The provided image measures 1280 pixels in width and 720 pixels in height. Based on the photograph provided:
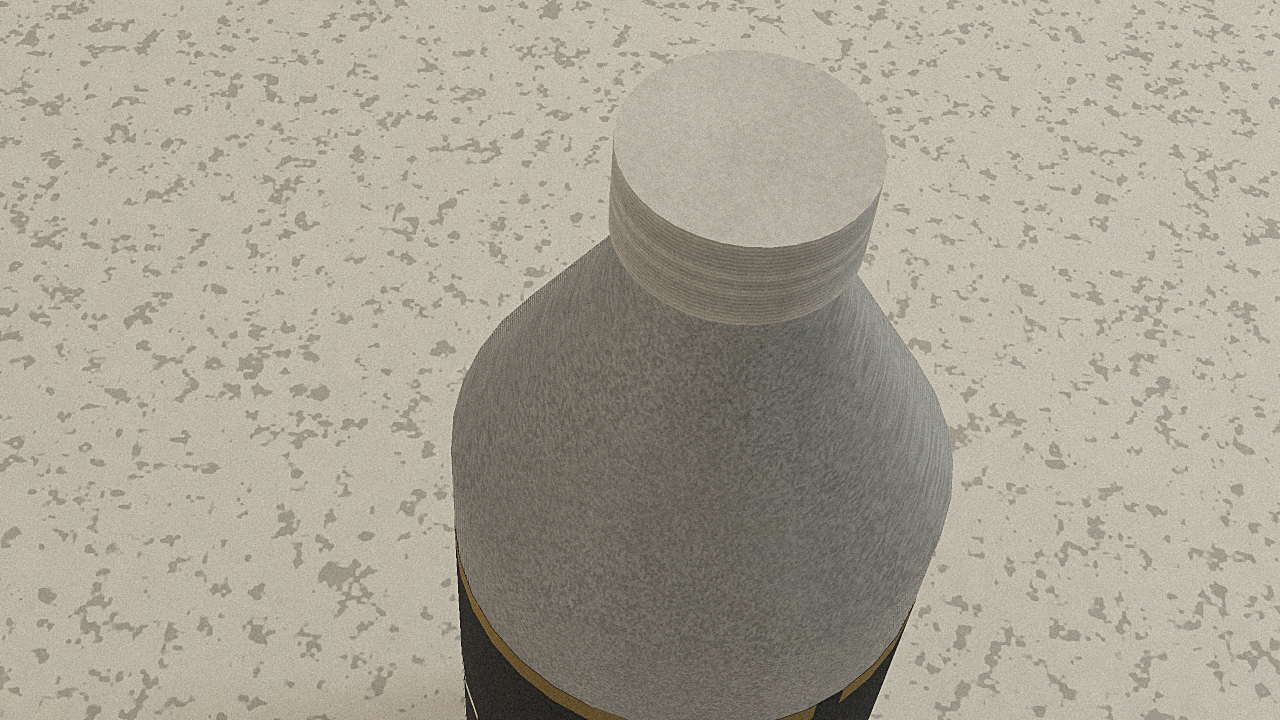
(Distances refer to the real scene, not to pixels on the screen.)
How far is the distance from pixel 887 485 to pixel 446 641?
165 mm

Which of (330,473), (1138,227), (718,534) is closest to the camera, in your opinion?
(718,534)

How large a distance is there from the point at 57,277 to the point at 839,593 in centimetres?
26.2

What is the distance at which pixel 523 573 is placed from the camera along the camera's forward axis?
207 millimetres

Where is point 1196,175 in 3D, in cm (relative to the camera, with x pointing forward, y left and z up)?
(44.5, -15.1, 5.0)

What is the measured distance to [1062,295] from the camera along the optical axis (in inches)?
16.36

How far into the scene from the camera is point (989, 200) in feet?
1.425

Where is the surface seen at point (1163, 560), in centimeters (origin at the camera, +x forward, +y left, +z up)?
(37.0, -11.8, -4.5)

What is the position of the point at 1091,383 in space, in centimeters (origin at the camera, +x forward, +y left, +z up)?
(39.9, -11.0, -0.6)

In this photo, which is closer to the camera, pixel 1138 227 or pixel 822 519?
pixel 822 519

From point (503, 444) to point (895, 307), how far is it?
21.8cm

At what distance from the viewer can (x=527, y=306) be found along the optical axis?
0.222 m

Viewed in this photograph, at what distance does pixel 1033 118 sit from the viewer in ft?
1.490

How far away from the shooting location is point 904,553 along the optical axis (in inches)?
8.26

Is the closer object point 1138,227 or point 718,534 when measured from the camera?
point 718,534

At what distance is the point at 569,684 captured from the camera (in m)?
0.218

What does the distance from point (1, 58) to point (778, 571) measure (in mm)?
328

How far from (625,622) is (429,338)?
0.203 m

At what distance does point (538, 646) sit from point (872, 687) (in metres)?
0.053

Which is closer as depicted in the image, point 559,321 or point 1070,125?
point 559,321

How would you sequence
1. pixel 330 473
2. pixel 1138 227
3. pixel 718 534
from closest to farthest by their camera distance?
1. pixel 718 534
2. pixel 330 473
3. pixel 1138 227

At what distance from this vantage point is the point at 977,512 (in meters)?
0.374

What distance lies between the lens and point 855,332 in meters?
0.196
